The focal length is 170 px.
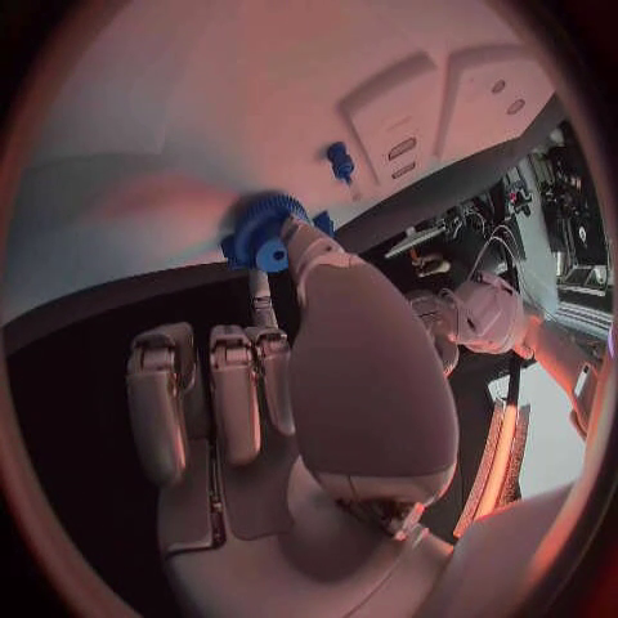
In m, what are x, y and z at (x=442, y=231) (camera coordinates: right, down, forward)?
(1.133, -0.508, 1.107)

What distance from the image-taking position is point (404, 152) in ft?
0.324

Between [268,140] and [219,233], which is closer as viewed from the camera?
[268,140]

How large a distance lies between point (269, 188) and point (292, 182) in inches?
0.66

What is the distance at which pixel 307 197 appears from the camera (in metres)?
0.136

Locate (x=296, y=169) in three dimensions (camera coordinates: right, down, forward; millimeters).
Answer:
(-5, -71, 98)

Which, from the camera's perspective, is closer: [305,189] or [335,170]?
[335,170]

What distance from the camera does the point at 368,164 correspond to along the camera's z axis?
0.115 meters

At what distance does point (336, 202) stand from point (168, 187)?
5.93 inches

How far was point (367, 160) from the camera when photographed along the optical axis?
0.110 meters

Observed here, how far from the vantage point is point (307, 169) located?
102 millimetres

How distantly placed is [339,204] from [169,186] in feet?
0.511

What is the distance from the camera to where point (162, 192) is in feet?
0.203

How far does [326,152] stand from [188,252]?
0.409ft

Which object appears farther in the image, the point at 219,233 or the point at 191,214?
the point at 219,233

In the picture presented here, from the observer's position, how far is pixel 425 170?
0.462ft

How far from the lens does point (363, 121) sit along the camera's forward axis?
0.220ft
